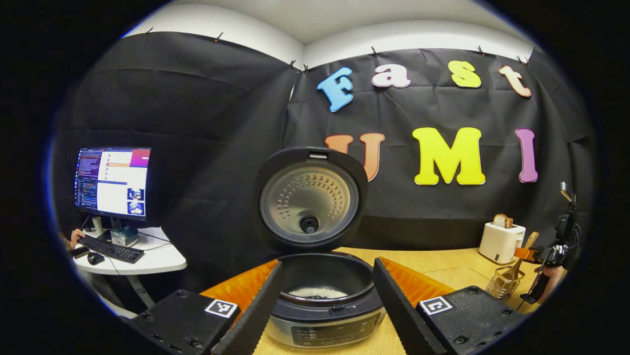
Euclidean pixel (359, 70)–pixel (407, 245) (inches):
44
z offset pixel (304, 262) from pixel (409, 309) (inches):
12
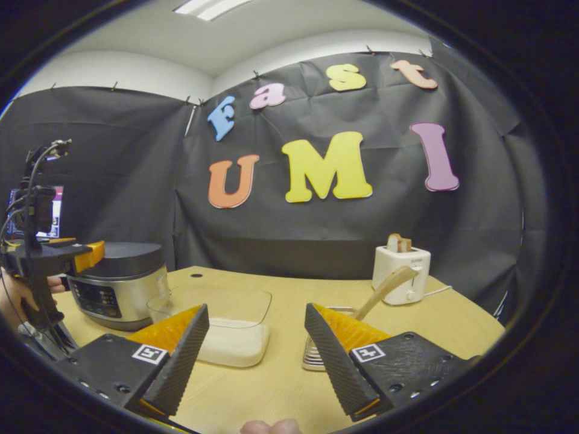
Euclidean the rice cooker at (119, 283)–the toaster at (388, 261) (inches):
25
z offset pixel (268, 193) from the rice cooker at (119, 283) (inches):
25
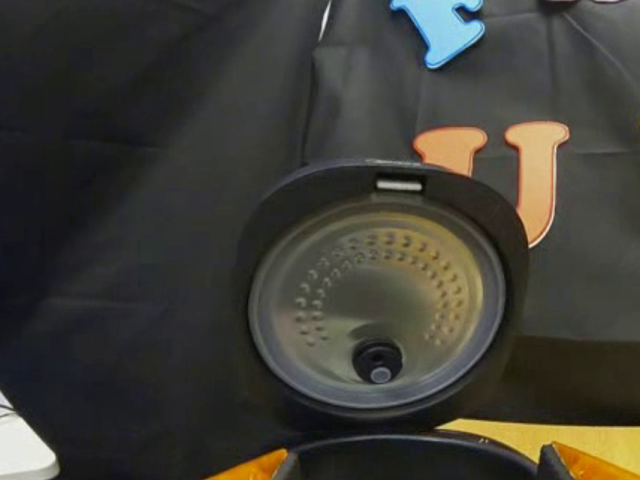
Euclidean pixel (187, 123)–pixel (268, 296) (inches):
29
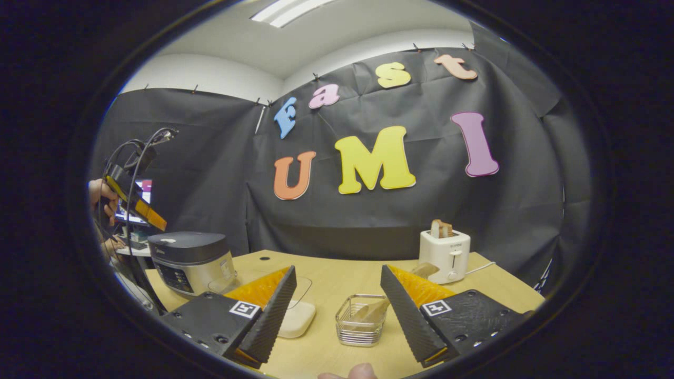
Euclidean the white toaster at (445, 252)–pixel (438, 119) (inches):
23
